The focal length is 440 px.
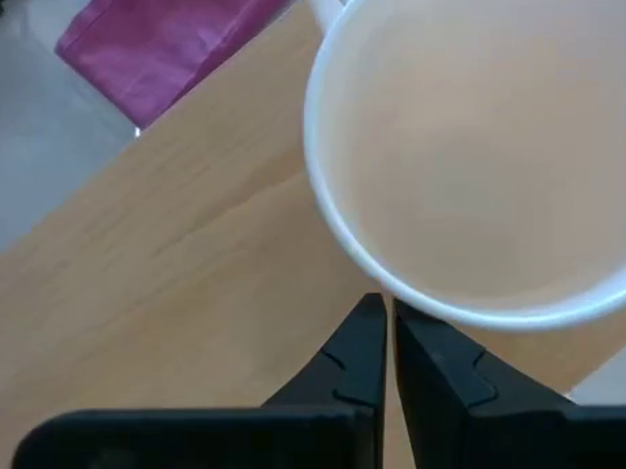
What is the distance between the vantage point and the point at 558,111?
0.331 feet

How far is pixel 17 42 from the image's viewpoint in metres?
0.41

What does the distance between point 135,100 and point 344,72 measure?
12.29 inches

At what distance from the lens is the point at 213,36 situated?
361mm

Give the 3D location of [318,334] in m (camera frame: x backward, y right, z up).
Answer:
(-0.170, 0.003, -0.038)

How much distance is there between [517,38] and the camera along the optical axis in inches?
3.89

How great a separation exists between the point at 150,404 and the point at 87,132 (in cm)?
27.5

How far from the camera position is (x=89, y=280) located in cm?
20.4

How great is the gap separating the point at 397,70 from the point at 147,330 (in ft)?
0.49

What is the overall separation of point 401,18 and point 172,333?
15.0 centimetres

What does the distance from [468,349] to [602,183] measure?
0.06 metres

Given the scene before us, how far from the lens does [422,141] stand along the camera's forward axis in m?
0.11

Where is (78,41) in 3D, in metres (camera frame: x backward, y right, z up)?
(-0.376, -0.187, 0.155)

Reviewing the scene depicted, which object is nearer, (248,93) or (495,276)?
(495,276)

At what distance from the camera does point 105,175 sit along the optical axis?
0.21 m

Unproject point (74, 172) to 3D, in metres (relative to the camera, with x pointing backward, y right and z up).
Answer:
(-0.382, -0.194, 0.051)

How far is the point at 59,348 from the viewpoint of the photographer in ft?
0.66

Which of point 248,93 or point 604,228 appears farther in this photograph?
point 248,93

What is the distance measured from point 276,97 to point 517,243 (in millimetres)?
123

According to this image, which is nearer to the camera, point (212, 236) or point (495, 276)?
point (495, 276)

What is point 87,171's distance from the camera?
0.38 metres
